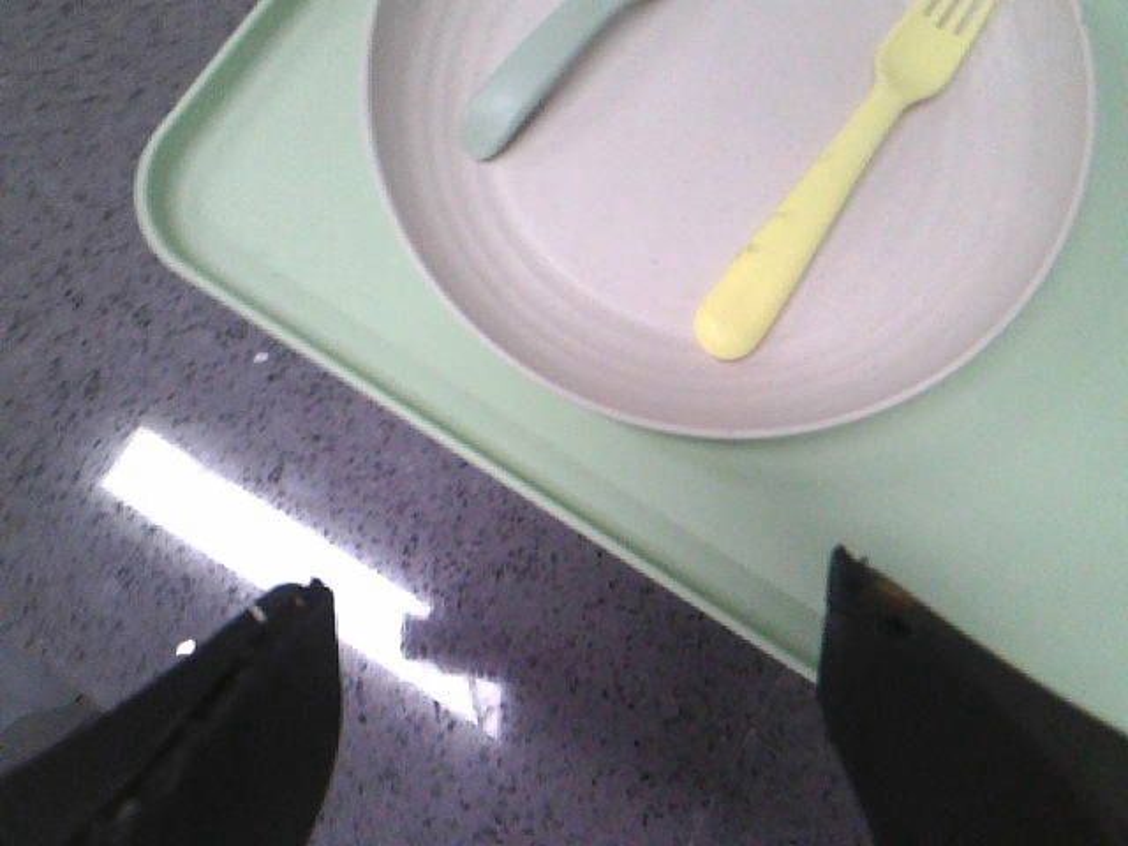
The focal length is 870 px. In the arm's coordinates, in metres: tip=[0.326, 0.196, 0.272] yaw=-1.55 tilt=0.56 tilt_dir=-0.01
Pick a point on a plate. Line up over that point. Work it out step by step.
Plate: at (577, 247)
Spot straight below the gripper: (570, 604)
Error right in the image ~ 0.005 m
Error up in the image ~ 0.114 m
Image right, in the arm's axes = (cos(yaw), sin(yaw)) = (cos(-1.55), sin(-1.55)) = (0.021, -1.000)
Image up, in the arm's axes = (-sin(yaw), cos(yaw)) = (1.000, 0.021)
Move = error right * image right + error up * image up = 0.005 * (0.021, -1.000) + 0.114 * (1.000, 0.021) = (0.114, -0.003) m
Target = tip + move = (0.326, 0.196) + (0.114, -0.003) = (0.440, 0.193) m
Length of the move = sqrt(0.114**2 + (-0.003)**2) = 0.114 m
Lined up already (within 0.02 m)? 0.114 >= 0.02, so no
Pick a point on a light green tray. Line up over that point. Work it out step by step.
Light green tray: at (980, 492)
Spot straight below the gripper: (570, 604)
Error right in the image ~ 0.131 m
Error up in the image ~ 0.031 m
Image right, in the arm's axes = (cos(yaw), sin(yaw)) = (cos(-1.55), sin(-1.55)) = (0.021, -1.000)
Image up, in the arm's axes = (-sin(yaw), cos(yaw)) = (1.000, 0.021)
Move = error right * image right + error up * image up = 0.131 * (0.021, -1.000) + 0.031 * (1.000, 0.021) = (0.034, -0.130) m
Target = tip + move = (0.326, 0.196) + (0.034, -0.130) = (0.360, 0.066) m
Length of the move = sqrt(0.034**2 + (-0.130)**2) = 0.134 m
Lined up already (within 0.02 m)? 0.134 >= 0.02, so no
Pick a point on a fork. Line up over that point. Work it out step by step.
Fork: at (922, 53)
Spot straight below the gripper: (570, 604)
Error right in the image ~ 0.124 m
Error up in the image ~ 0.177 m
Image right, in the arm's axes = (cos(yaw), sin(yaw)) = (cos(-1.55), sin(-1.55)) = (0.021, -1.000)
Image up, in the arm's axes = (-sin(yaw), cos(yaw)) = (1.000, 0.021)
Move = error right * image right + error up * image up = 0.124 * (0.021, -1.000) + 0.177 * (1.000, 0.021) = (0.180, -0.120) m
Target = tip + move = (0.326, 0.196) + (0.180, -0.120) = (0.506, 0.076) m
Length of the move = sqrt(0.180**2 + (-0.120)**2) = 0.216 m
Lined up already (within 0.02 m)? 0.216 >= 0.02, so no
